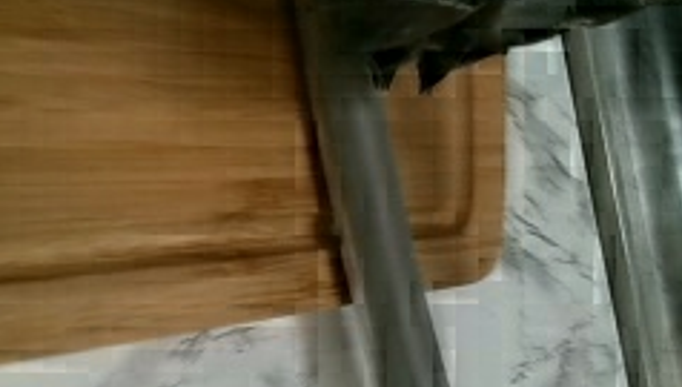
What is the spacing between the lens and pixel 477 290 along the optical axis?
11.23 inches

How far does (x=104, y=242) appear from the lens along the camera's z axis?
0.568 feet

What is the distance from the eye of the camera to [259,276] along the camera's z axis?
19.8 centimetres

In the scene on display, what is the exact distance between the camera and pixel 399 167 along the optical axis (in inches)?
9.35

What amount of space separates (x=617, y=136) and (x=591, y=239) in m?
0.152

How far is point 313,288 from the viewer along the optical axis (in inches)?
8.24

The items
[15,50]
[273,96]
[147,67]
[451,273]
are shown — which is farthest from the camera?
[451,273]

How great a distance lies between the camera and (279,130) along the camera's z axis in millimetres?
209

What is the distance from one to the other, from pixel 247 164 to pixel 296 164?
0.015 meters

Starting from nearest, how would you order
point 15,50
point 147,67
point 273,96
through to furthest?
point 15,50
point 147,67
point 273,96

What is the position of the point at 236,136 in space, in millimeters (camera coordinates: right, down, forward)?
(-24, -13, 200)

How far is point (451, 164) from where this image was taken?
253 mm

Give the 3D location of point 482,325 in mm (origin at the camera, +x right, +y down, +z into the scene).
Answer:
(45, 42, 285)

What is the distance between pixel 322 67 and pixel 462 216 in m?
0.067

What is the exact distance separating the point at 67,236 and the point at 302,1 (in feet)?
0.275

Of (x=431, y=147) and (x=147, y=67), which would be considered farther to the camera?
(x=431, y=147)

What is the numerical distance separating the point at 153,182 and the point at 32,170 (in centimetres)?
2.7

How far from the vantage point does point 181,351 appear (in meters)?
0.203

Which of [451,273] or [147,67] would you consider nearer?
[147,67]

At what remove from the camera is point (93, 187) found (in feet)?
0.569

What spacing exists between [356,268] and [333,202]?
0.66 inches

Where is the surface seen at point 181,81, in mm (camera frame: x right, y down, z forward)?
(-35, -25, 192)

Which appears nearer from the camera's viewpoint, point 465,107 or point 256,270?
point 256,270
